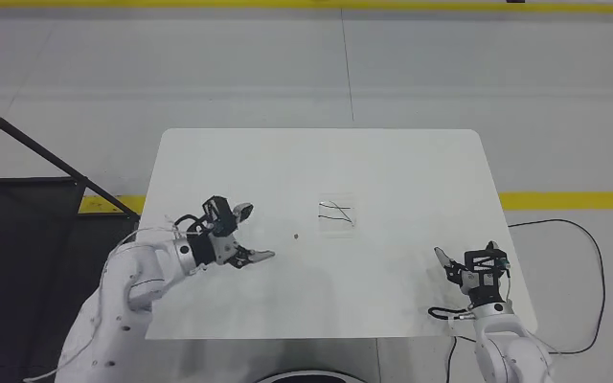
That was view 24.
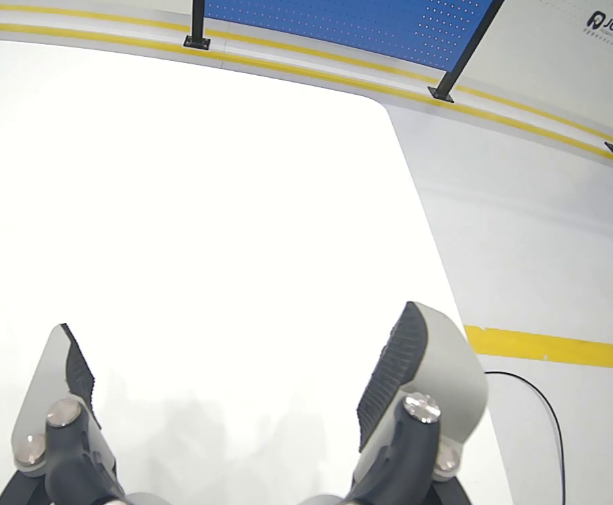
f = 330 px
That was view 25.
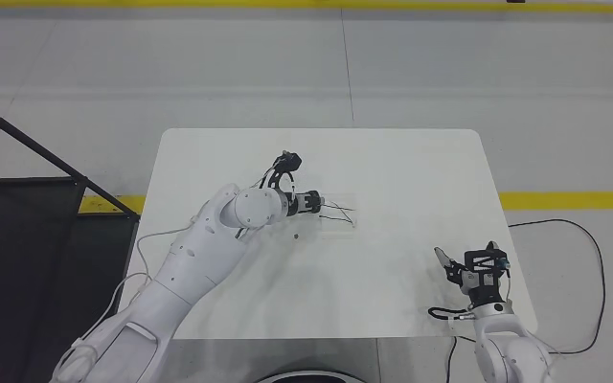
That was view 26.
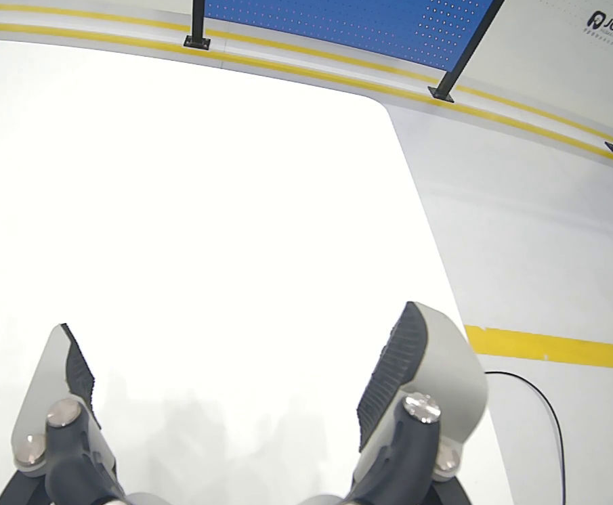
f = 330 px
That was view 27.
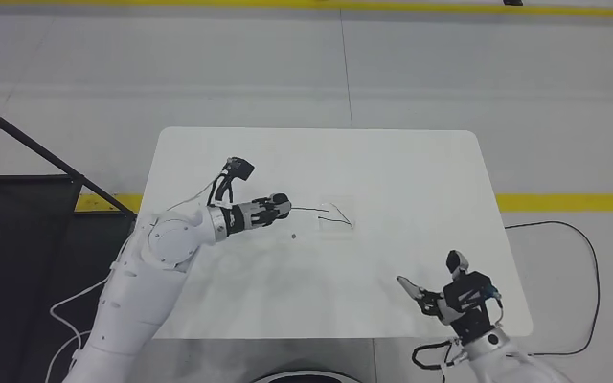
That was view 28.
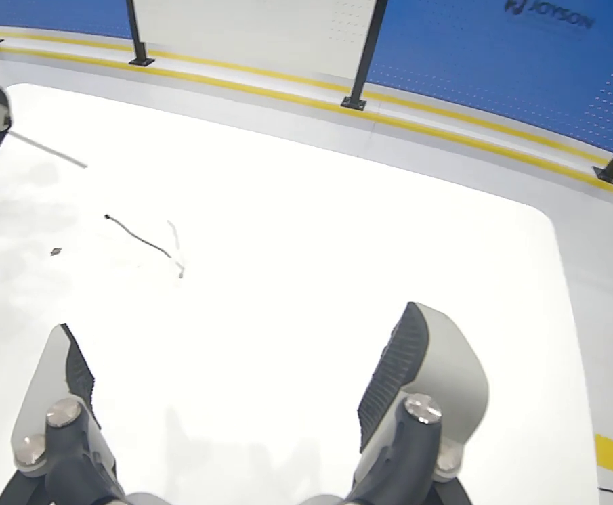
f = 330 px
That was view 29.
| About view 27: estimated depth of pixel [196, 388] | 0.2 meters |
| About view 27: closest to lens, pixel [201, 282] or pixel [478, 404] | Pixel [478, 404] |
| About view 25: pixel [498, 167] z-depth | 2.0 meters |
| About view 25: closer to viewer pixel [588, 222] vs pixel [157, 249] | Pixel [157, 249] |
